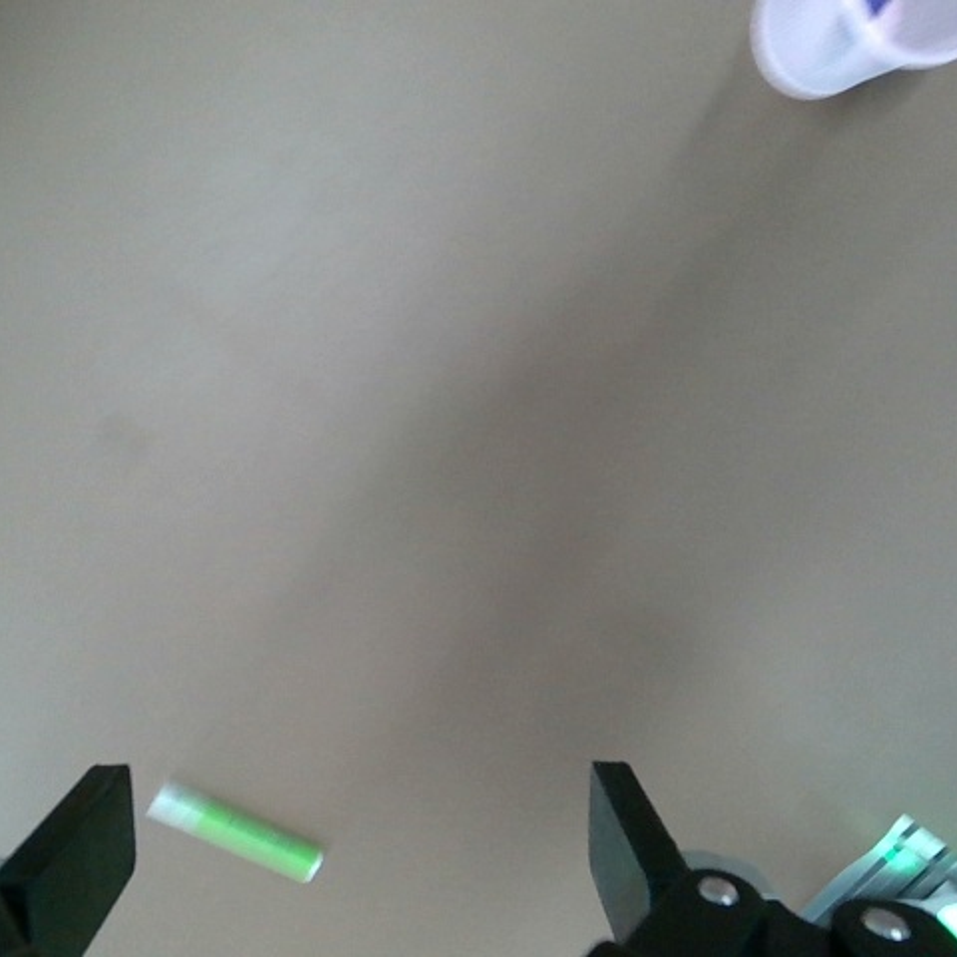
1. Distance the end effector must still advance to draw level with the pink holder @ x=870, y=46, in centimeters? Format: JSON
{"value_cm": 24.7}
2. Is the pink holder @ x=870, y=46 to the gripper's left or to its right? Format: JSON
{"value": "right"}
